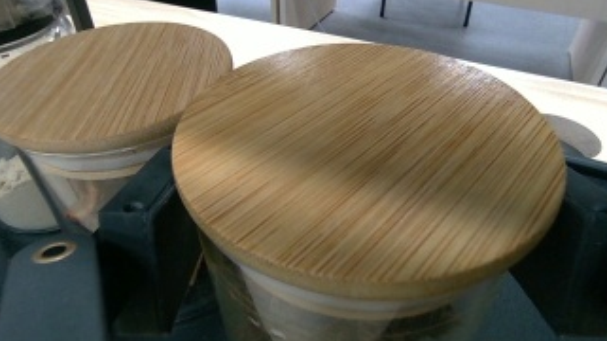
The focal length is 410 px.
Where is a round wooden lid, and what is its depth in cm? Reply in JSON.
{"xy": [369, 169], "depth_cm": 5.8}
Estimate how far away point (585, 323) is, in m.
0.07
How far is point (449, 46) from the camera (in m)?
1.86
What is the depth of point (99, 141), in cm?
9.5
